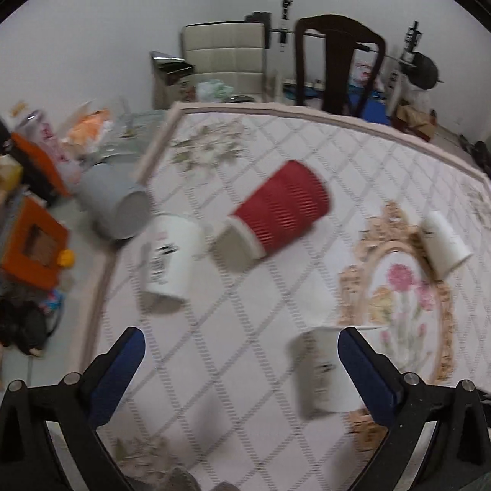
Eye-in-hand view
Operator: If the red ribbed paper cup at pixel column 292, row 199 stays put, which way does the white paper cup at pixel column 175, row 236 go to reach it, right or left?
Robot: right
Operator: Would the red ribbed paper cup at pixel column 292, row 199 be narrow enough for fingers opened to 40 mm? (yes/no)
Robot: no
